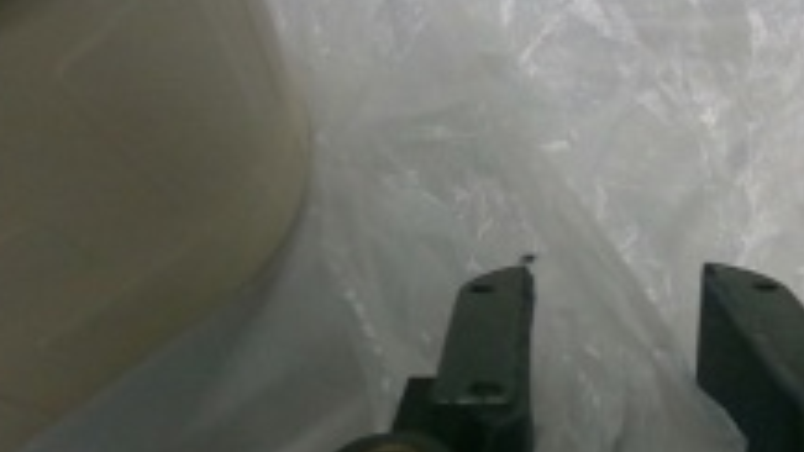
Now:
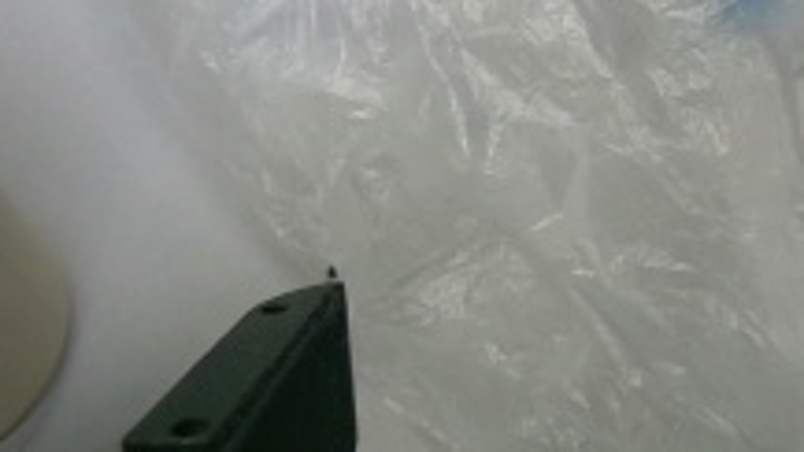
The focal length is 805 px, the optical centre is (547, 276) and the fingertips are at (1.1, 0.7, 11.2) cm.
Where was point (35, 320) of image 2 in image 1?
[285, 165]
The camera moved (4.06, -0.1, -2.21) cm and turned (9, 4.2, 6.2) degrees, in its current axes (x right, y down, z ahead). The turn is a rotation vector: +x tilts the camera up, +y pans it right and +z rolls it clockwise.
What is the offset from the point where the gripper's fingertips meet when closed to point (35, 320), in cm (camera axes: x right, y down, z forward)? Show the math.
Match in image 1: (285, 165)
Lens distortion: small
With the camera's turn undone = (285, 165) rotated by (-9, -4.2, -6.2) degrees = (216, 323)
Shift in x = 216 - 35 = 181 px
Pixels from centre = 216 - 547 = -331 px
Depth = (focal length · move right - pixels from centre · move ahead) / shift = (805 · 4.06 - (-331) · (-2.21)) / 181 = (3268.3 - 731.51) / 181 = 2536.79 / 181 = 14.0 cm
Right of the camera = (x - centre x) · depth / focal length = (35 - 547) · 14.0 / 805 = -8.9 cm
Down from the camera = (y - centre y) · depth / focal length = (320 - 276) · 14.0 / 805 = 0.8 cm
Offset = (right, down, depth) - fingertips = (-8.9, 0.8, 14.0) - (1.1, 0.7, 11.2) = (-10.0, 0.1, 2.8) cm
Between the fingers? no
